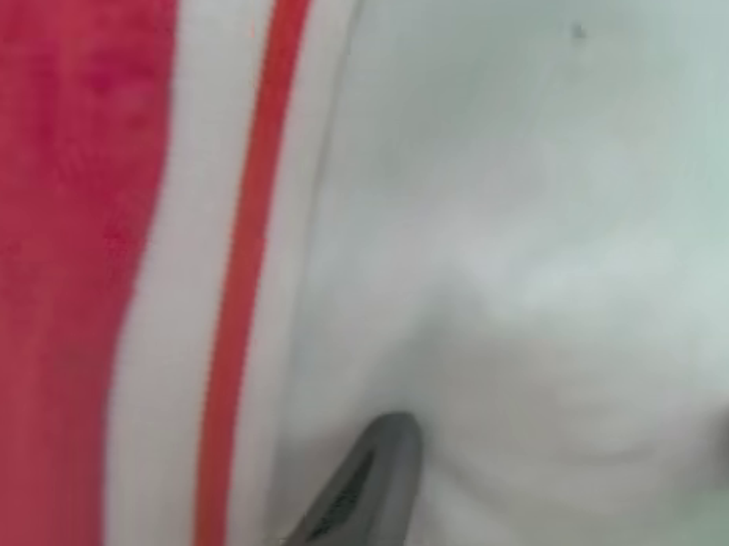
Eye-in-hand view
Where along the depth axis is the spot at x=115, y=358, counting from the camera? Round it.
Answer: roughly 10 centimeters
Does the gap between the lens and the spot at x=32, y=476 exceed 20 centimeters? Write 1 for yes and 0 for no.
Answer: 0
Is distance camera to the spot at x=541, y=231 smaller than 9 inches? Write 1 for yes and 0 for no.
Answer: 1
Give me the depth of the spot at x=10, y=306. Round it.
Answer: roughly 11 centimeters
